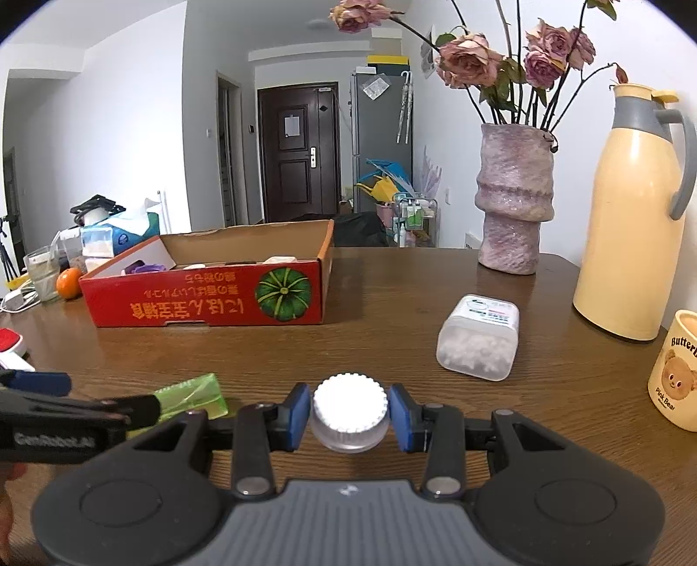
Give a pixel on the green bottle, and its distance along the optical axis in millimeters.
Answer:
[192,394], 205 millimeters

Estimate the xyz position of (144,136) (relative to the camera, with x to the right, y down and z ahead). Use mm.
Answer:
(-1862, -1614, 2172)

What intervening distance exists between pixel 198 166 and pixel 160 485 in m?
3.298

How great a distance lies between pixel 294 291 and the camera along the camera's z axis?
329 millimetres

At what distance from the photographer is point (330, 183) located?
14.865ft

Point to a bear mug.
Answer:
(675,375)

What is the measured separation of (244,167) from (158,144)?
1.612 m

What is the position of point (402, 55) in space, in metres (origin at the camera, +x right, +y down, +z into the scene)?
(0.570, -2.817, 2.660)

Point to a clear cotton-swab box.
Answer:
(479, 346)

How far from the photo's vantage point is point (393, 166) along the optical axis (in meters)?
2.460

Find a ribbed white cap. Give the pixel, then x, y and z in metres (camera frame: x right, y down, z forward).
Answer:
(350, 403), at (0.000, 0.037, 0.132)

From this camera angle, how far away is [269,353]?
303mm

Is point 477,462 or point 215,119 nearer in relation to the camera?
point 477,462

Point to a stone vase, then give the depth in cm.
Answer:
(514, 200), 42.9 cm

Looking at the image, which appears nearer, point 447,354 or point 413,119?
point 447,354

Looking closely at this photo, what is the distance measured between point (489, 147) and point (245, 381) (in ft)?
1.559

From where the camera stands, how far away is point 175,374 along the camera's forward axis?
269mm

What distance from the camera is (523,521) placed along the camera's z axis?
0.042 metres

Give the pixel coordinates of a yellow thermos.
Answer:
(632, 227)

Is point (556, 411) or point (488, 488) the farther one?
point (556, 411)

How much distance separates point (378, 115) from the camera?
2602mm

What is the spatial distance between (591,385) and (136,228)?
681 millimetres

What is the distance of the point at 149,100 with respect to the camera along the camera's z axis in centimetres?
201.8
